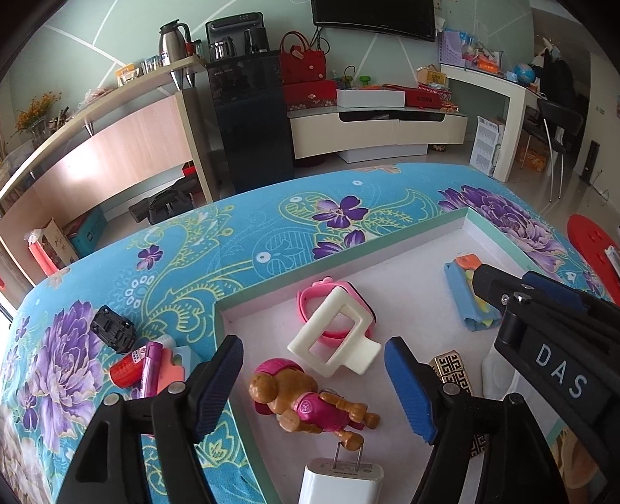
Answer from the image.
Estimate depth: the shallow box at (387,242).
I'd estimate 22.0 centimeters.
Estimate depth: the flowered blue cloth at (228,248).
I'd estimate 26.1 centimeters.
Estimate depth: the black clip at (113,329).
I'd estimate 17.3 centimeters.
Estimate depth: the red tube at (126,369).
I'd estimate 14.8 centimeters.
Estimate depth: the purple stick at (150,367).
I'd estimate 14.6 centimeters.
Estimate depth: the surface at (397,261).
I'd estimate 22.9 centimeters.
